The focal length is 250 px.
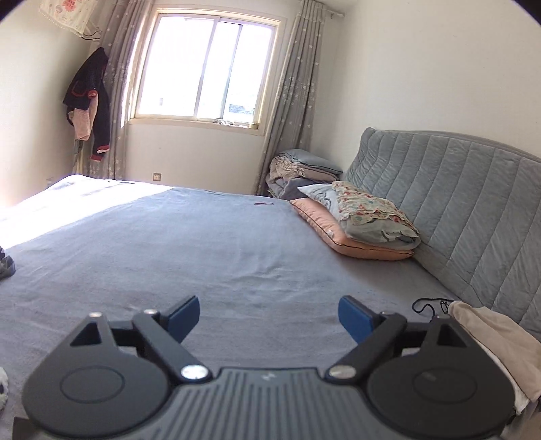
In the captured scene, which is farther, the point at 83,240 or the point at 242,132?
the point at 242,132

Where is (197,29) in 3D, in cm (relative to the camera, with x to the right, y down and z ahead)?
(-78.6, -231.0, 199.1)

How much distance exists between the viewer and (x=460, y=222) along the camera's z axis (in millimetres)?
818

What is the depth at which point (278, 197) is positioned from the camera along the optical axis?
2.107 metres

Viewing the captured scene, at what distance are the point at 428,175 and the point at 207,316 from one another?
116.4cm

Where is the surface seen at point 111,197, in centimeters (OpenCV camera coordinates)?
(-86.2, -22.6, 118.0)

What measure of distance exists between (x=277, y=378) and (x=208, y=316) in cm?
52.3

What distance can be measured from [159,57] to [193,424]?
3.070 metres

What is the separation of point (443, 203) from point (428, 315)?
1.821 ft

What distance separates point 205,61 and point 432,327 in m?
2.972

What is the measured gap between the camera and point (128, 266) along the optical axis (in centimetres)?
64.8

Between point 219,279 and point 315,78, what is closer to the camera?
point 219,279

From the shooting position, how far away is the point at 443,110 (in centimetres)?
99.3

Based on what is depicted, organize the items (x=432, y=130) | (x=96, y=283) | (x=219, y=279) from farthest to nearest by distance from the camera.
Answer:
(x=432, y=130) > (x=219, y=279) > (x=96, y=283)

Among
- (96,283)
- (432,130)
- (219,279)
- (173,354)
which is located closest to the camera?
(173,354)

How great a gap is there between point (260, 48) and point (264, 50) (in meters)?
0.052

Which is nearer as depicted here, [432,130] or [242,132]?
[432,130]

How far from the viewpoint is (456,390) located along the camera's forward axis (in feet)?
0.141

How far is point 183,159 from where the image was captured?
2438 millimetres

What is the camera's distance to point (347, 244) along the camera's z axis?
3.087 feet

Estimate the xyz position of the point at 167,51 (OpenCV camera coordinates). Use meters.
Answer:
(-1.100, -2.037, 2.031)

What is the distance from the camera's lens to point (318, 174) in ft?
6.655

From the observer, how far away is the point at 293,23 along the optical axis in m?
1.965
